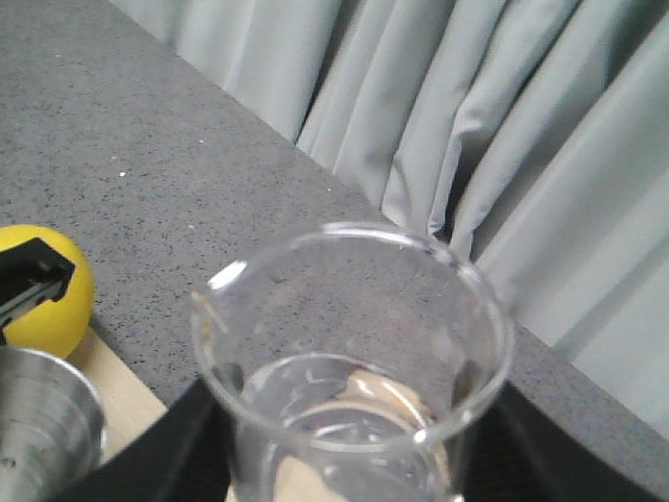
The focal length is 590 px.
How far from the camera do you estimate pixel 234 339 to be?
0.340 feet

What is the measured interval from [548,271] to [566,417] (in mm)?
132

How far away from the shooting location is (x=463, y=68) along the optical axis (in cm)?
48.2

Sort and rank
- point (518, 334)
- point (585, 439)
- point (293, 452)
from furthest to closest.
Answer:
point (518, 334) > point (585, 439) > point (293, 452)

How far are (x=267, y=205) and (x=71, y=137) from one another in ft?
0.558

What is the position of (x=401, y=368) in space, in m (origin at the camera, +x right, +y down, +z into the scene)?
(0.013, 0.024, 0.118)

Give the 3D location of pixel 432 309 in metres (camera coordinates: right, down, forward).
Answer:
(0.019, 0.011, 0.112)

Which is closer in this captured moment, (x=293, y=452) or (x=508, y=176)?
(x=293, y=452)

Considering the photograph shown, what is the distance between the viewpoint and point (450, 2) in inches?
19.62

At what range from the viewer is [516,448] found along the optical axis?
0.273 feet

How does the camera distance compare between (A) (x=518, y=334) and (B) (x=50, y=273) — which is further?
(A) (x=518, y=334)

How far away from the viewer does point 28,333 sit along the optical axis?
26.7 cm

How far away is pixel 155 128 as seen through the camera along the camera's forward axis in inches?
21.88

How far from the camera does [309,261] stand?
10.9 cm

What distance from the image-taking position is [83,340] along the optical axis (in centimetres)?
33.7

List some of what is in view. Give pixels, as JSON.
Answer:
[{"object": "clear glass beaker", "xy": [351, 368]}]

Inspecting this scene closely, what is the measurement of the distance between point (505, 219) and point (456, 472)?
0.455m

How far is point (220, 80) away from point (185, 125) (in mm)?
115
